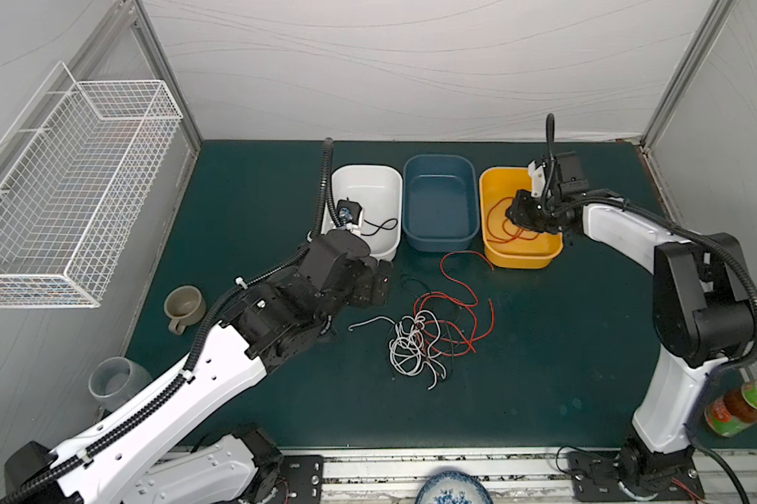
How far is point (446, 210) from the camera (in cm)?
108.9
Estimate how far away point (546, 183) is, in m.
0.805
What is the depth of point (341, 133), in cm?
124.2
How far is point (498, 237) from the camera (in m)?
1.058
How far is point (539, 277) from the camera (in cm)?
99.0
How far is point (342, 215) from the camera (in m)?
0.623
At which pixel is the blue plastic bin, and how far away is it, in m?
(442, 194), 1.128 m
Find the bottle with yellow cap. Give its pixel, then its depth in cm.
(730, 413), 74.3 cm
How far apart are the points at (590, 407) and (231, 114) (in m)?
1.010
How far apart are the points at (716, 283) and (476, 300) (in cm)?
46.3
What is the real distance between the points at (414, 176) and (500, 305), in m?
0.363
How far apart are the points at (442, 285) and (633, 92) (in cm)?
66.9
